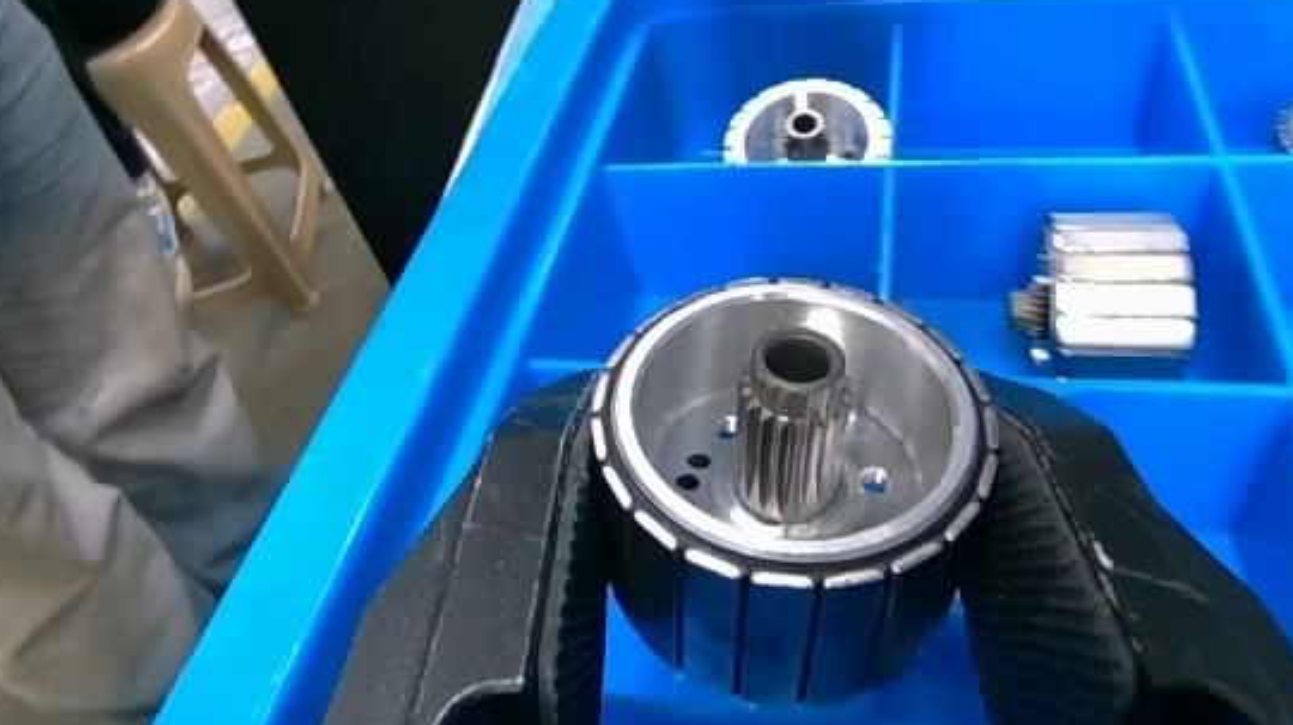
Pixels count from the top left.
the metal roller near <798, 441> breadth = 32 millimeters
d(the metal roller near <798, 441>, the stool near <137, 75>) = 1014 millimeters
